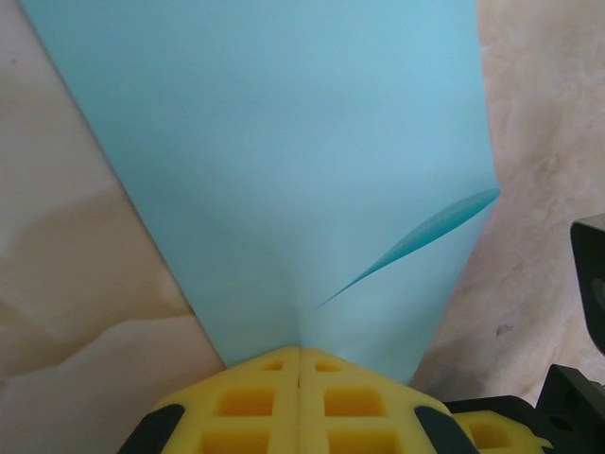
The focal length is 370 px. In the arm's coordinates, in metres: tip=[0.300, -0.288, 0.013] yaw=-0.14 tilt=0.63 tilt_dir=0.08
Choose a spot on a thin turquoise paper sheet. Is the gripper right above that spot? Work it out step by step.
Thin turquoise paper sheet: at (295, 146)
Spot straight below the gripper: (298, 364)
Error right in the image: about -0.001 m
Error up in the image: about 0.054 m
Image right, in the arm's axes = (cos(yaw), sin(yaw)) = (cos(-0.14), sin(-0.14)) = (0.990, -0.140)
Image up, in the arm's axes = (-sin(yaw), cos(yaw)) = (0.140, 0.990)
Move = error right * image right + error up * image up = -0.001 * (0.990, -0.140) + 0.054 * (0.140, 0.990) = (0.007, 0.054) m
Target = tip + move = (0.300, -0.288) + (0.007, 0.054) = (0.307, -0.234) m
Length of the move = sqrt(0.007^2 + 0.054^2) = 0.054 m
Lined up (within 0.02 m)? 0.054 >= 0.02, so no
